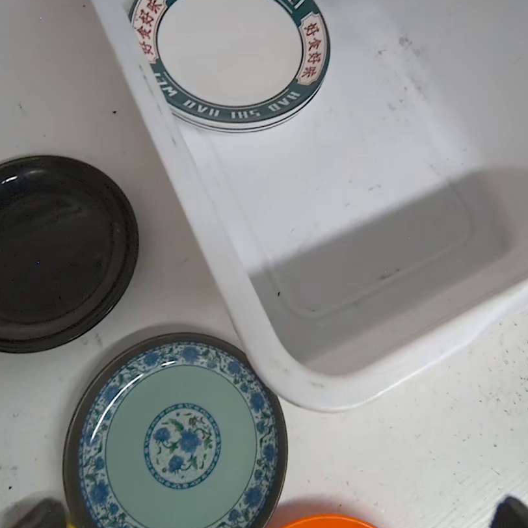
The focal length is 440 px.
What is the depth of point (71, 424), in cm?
29.9
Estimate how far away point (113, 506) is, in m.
0.30
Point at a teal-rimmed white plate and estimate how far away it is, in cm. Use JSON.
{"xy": [229, 26], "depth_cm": 41.5}
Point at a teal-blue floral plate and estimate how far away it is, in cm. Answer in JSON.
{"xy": [177, 438], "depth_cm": 31.8}
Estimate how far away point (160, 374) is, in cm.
32.9
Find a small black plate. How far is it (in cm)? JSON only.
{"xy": [30, 265], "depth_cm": 34.0}
